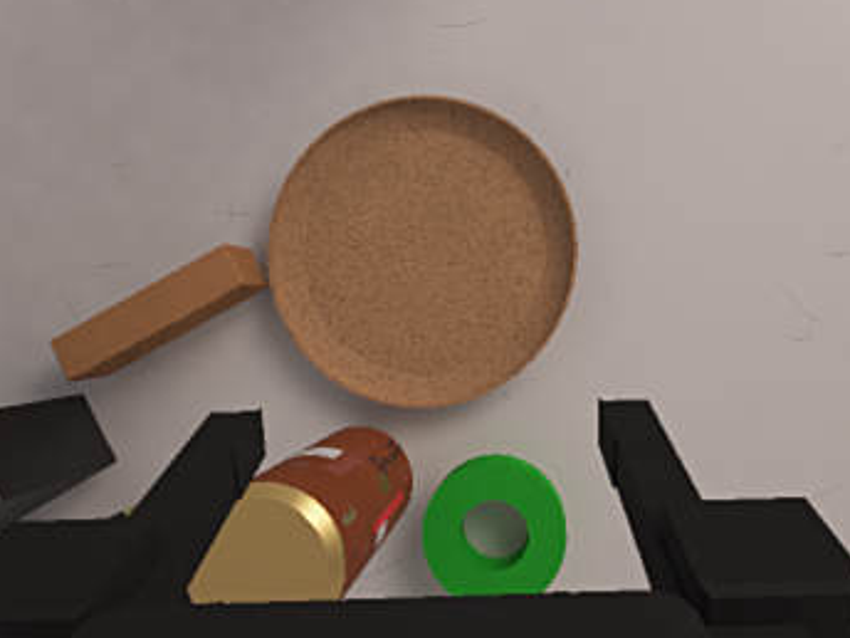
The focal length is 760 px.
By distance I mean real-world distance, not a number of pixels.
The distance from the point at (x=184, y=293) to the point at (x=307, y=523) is 15.6 cm.
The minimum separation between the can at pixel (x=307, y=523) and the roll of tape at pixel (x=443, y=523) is 1.0 cm.
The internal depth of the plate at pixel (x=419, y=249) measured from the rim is 0.9 cm.
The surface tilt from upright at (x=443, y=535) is 90 deg.
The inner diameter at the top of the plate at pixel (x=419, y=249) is 14.8 cm.
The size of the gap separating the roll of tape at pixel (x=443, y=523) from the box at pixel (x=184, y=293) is 12.9 cm.
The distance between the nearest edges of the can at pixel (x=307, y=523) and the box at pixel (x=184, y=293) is 8.0 cm.
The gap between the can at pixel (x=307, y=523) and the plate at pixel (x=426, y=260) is 1.4 cm.
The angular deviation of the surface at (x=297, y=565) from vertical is 90 deg.
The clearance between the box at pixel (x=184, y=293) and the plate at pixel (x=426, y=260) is 0.5 cm.
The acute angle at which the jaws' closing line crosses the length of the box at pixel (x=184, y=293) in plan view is 27 deg.
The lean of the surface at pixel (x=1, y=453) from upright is 0 deg.
